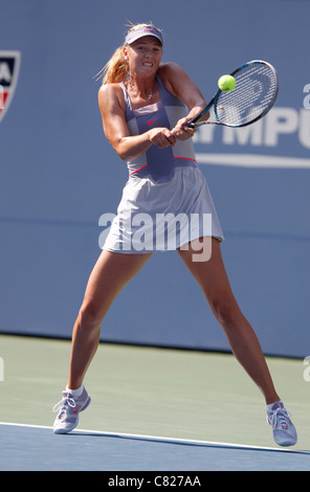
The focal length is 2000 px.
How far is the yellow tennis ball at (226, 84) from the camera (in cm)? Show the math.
Edge pixels: (217, 83), (235, 83)
Actual size: about 7.3 cm
Apparent size = 235 - 217 = 18 px
Distance from the camera = focal length * actual size / apparent size = 2000 * 7.3 / 18 = 811.1 cm
